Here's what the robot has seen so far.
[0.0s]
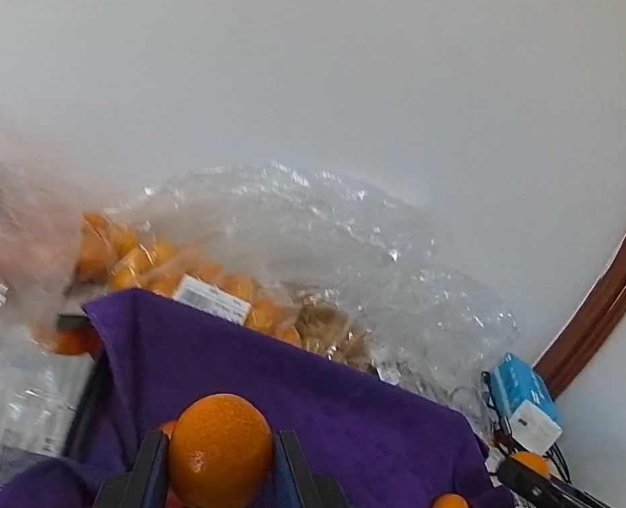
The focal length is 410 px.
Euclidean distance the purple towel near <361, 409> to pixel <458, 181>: 28 cm
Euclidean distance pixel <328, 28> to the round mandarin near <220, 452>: 37 cm
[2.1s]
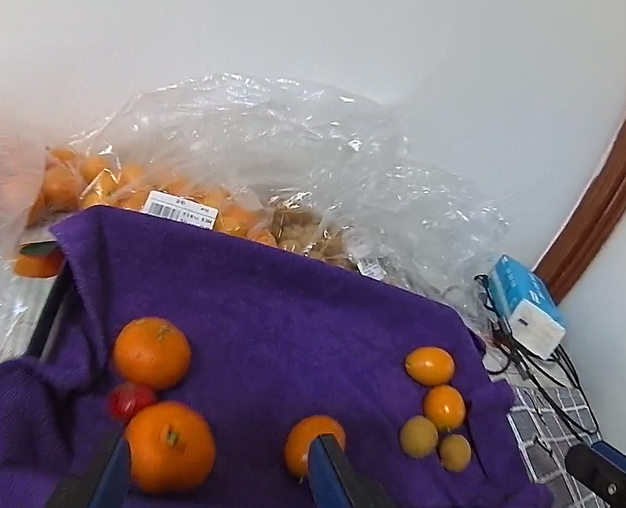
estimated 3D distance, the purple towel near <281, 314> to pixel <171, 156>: 16 cm
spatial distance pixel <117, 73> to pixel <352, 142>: 22 cm
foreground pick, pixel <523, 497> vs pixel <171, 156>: Pixel <523, 497>
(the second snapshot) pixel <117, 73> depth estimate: 32 cm
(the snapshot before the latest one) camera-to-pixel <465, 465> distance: 32 cm
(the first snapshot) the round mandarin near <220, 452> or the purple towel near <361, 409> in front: The round mandarin
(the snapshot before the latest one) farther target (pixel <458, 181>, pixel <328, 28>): Pixel <458, 181>
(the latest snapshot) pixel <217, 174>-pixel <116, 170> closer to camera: Pixel <116, 170>
